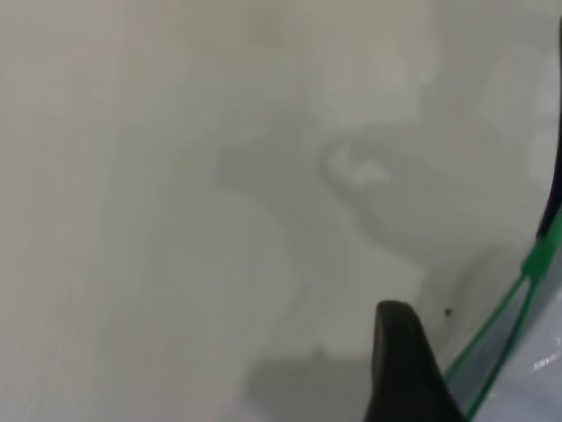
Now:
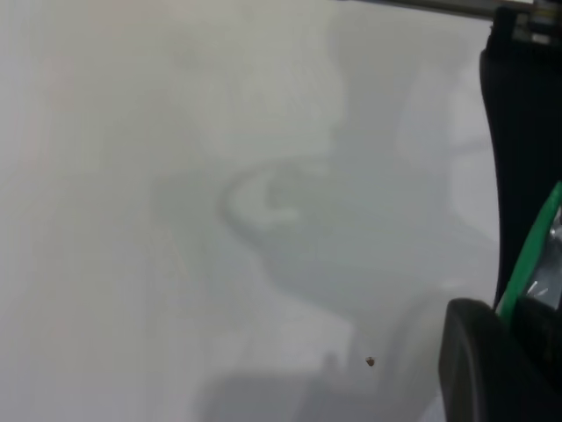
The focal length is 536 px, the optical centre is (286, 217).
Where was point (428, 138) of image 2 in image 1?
[517, 115]
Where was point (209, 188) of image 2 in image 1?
[308, 150]
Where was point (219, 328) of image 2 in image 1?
[312, 273]
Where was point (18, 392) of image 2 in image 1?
[142, 310]
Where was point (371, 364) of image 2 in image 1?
[448, 314]
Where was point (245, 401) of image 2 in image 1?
[332, 336]
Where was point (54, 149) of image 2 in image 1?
[177, 108]
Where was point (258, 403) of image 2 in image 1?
[344, 339]
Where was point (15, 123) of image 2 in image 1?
[145, 84]
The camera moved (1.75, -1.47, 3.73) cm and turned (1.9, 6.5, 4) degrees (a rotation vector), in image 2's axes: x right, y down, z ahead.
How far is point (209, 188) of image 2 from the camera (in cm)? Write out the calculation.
Same point in image 1: (308, 150)
Lens distortion: small
Corrected for the turn = (308, 150) rotated by (-1.9, -6.5, -4) degrees = (243, 169)
Parallax in x = 243 − 209 = 34 px
Pixels from centre = 243 − 286 = -43 px
Depth = (focal length × move right − pixels from centre × move ahead) / parallax = (536 × 1.75 − (-43) × 3.73) / 34 = (938 − (-160.39)) / 34 = 1098.39 / 34 = 32.3 cm
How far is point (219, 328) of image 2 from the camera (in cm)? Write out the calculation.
Same point in image 1: (312, 273)
Lens distortion: small
Corrected for the turn = (312, 273) rotated by (-1.9, -6.5, -4) degrees = (256, 291)
Parallax in x = 256 − 219 = 37 px
Pixels from centre = 256 − 286 = -30 px
Depth = (focal length × move right − pixels from centre × move ahead) / parallax = (536 × 1.75 − (-30) × 3.73) / 37 = (938 − (-111.9)) / 37 = 1049.9 / 37 = 28.4 cm
